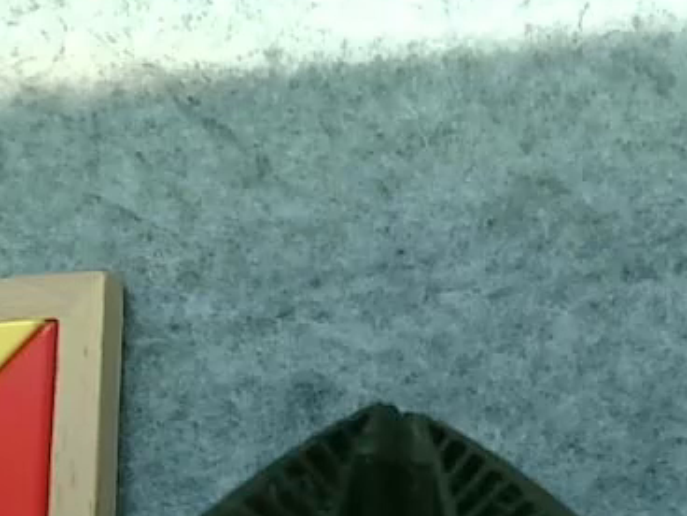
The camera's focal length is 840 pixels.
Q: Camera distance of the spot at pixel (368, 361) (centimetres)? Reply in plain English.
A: The depth of the spot at pixel (368, 361) is 17.3 centimetres.
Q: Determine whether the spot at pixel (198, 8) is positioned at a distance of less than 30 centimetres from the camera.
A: yes
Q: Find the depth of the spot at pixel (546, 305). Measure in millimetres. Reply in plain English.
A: Relative to the camera, the spot at pixel (546, 305) sits at a depth of 169 millimetres.
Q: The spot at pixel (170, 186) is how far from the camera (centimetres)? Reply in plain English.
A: The spot at pixel (170, 186) is at a depth of 19.2 centimetres.
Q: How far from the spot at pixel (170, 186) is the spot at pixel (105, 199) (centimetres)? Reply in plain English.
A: The spot at pixel (105, 199) and the spot at pixel (170, 186) sit about 1.5 centimetres from each other.
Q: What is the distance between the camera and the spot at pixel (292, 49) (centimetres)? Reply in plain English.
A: Measured from the camera, the spot at pixel (292, 49) is 19.6 centimetres away.
